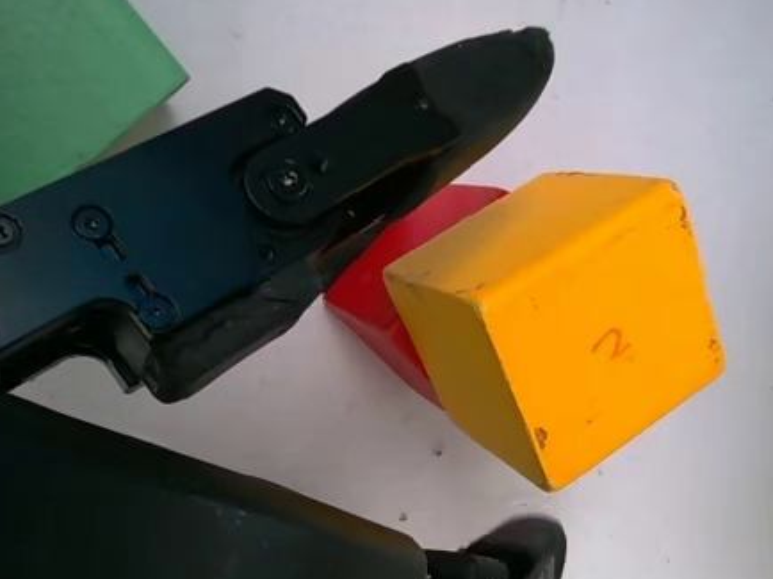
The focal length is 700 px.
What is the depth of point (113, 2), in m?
0.133
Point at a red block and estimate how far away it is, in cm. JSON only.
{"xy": [358, 300], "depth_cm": 19.5}
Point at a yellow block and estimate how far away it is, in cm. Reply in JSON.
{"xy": [556, 310], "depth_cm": 12.8}
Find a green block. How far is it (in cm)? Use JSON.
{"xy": [2, 43], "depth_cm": 12.9}
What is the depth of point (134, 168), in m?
0.080
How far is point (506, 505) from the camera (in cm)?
26.3
